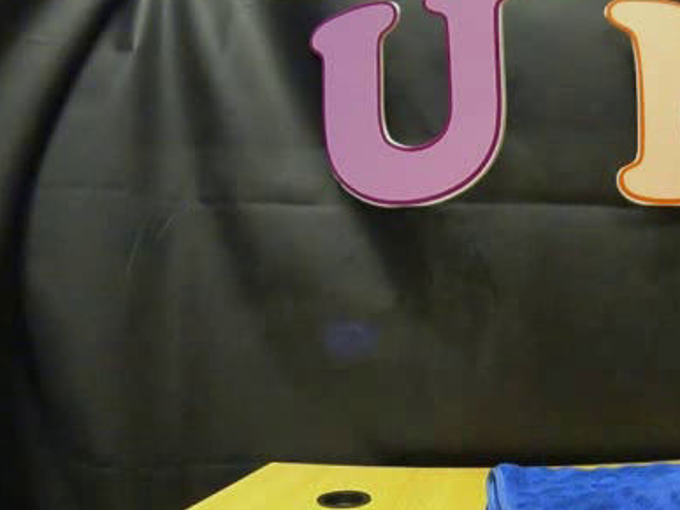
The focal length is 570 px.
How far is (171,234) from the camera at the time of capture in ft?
2.396

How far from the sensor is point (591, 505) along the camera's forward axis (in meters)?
0.349

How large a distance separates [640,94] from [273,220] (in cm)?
46.9

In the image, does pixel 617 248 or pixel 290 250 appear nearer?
pixel 617 248

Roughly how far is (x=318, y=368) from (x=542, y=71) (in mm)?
480

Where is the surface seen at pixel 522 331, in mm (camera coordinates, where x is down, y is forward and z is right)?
(95, 587, 200)

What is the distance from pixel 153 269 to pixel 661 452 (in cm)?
68.6

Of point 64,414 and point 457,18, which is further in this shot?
point 64,414

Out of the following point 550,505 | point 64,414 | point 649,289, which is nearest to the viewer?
point 550,505

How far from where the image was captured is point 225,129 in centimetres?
73.7

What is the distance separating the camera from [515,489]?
0.414 m

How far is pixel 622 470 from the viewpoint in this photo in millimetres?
421

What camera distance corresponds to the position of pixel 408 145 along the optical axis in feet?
2.106

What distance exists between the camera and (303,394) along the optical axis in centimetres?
65.9

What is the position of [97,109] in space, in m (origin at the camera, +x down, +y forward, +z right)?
(-0.261, 0.803, -0.398)

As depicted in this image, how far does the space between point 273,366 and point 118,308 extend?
9.33 inches

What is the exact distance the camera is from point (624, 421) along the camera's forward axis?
1.776 feet

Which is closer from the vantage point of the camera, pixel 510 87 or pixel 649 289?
pixel 649 289

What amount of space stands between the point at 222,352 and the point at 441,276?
293 mm

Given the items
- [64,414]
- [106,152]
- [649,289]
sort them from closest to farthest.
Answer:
[649,289] → [64,414] → [106,152]

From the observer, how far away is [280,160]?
70.3 cm

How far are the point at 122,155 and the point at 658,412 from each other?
0.806 metres

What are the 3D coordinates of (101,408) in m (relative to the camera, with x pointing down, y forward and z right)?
(0.209, 0.691, -0.339)
